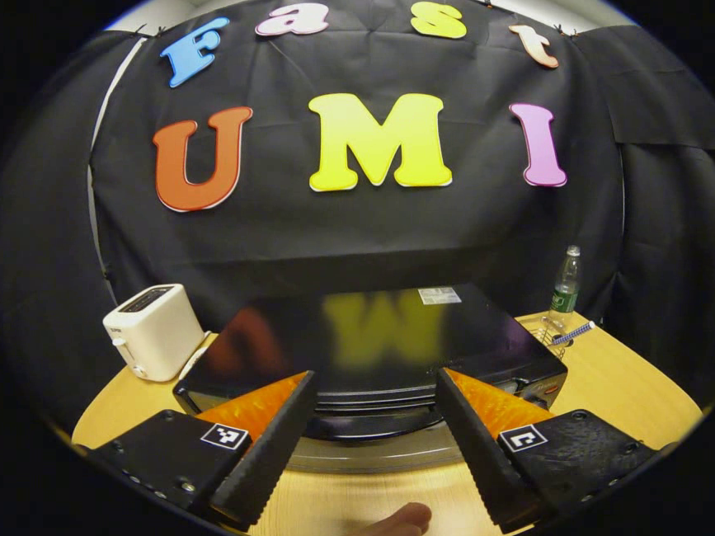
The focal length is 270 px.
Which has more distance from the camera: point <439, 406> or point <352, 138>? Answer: point <352, 138>
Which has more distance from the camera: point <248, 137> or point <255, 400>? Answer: point <248, 137>
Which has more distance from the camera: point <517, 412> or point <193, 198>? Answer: point <193, 198>
